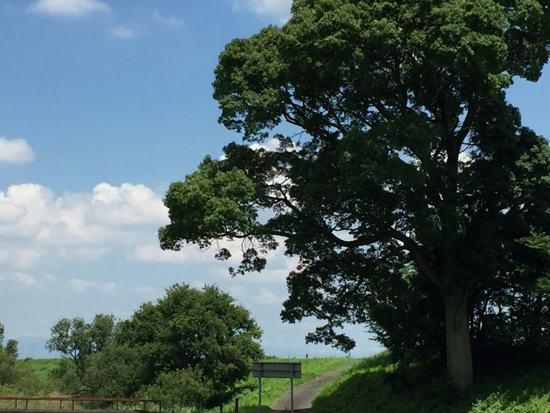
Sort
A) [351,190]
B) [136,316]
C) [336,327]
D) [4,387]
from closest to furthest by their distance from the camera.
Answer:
[351,190] < [336,327] < [136,316] < [4,387]

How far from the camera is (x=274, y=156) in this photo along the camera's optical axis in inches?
1287

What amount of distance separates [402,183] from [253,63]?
27.9 feet

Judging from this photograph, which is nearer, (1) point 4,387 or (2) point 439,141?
(2) point 439,141

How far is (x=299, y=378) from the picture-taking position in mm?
50787

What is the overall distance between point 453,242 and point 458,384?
6.16 metres

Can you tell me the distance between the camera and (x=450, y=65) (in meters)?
28.3

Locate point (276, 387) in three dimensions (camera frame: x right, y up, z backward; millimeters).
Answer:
(135, -12291, -50320)

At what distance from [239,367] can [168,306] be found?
5772mm

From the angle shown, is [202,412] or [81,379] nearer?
[202,412]

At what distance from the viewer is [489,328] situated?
112 feet

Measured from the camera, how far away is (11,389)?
5959cm

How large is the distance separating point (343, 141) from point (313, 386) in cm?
2501

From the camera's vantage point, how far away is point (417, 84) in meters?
31.0

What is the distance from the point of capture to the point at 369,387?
3855cm

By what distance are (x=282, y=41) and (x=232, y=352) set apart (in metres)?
21.6

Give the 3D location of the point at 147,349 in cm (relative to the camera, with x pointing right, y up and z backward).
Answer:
(-756, -848, -4406)

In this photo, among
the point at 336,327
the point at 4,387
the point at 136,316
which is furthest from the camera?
the point at 4,387

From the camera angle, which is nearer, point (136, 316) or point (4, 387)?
point (136, 316)

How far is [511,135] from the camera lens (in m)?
31.2

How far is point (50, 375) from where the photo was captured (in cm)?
7116

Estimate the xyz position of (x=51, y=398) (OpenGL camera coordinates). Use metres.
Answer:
(-9.87, -8.47, -32.69)

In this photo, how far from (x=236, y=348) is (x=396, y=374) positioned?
38.8 ft
